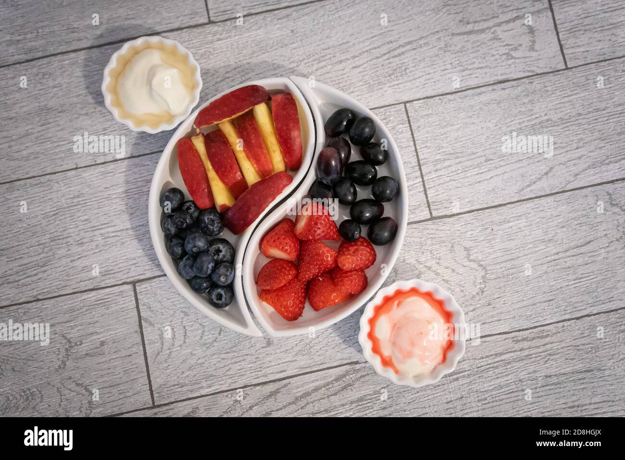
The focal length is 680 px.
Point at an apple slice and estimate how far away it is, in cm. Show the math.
Position in the image: (213, 177)
Endpoints: (195, 135), (227, 210)
Apparent span = √((227 - 195)² + (210 - 135)²) = 82 px
Physical span ≈ 6.5 cm
Distance = focal length × physical span / apparent span = 680 × 6.5 / 82 = 53.9 cm
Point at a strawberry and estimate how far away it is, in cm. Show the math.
Position in the image: (287, 299)
Endpoints: (262, 300), (306, 298)
Apparent span = √((306 - 262)² + (300 - 298)²) = 44 px
Physical span ≈ 3.5 cm
Distance = focal length × physical span / apparent span = 680 × 3.5 / 44 = 54.1 cm
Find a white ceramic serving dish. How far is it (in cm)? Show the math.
Position in the image: (240, 241)
Endpoints: (193, 305), (264, 79)
Apparent span = √((264 - 193)² + (305 - 79)²) = 237 px
Physical span ≈ 18.9 cm
Distance = focal length × physical span / apparent span = 680 × 18.9 / 237 = 54.2 cm
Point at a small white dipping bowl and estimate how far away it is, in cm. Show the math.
Position in the image: (114, 65)
Endpoints: (104, 71), (198, 99)
Apparent span = √((198 - 104)² + (99 - 71)²) = 98 px
Physical span ≈ 8.0 cm
Distance = focal length × physical span / apparent span = 680 × 8.0 / 98 = 55.5 cm
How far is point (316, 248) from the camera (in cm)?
54.0
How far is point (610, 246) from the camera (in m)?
0.596
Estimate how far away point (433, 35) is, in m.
0.602
